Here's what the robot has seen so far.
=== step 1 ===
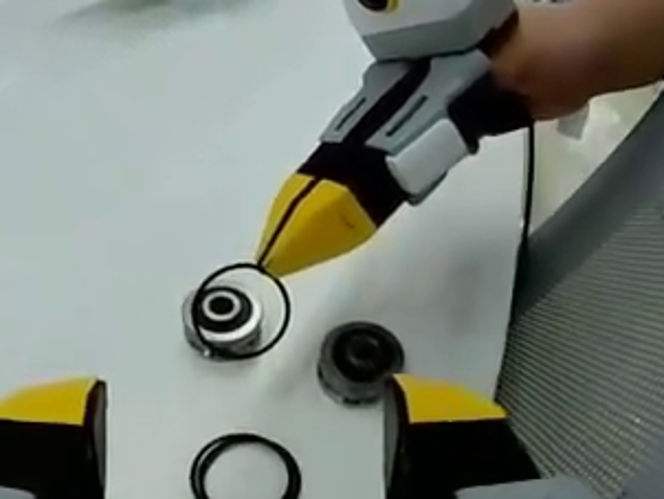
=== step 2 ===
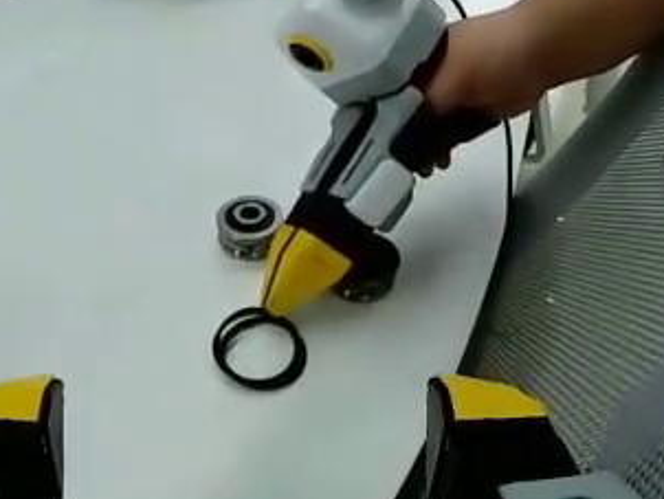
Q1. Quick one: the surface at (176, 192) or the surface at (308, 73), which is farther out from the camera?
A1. The surface at (176, 192).

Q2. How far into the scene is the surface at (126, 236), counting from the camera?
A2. Approximately 286 millimeters.

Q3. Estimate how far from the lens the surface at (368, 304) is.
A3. Approximately 268 millimeters.

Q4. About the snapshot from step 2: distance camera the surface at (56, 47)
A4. Approximately 523 millimeters.

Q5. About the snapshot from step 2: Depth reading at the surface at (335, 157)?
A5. Approximately 258 millimeters.

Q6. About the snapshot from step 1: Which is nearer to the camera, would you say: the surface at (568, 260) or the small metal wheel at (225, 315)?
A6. The small metal wheel at (225, 315).

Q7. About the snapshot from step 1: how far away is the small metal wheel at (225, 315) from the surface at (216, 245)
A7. Approximately 75 millimeters.

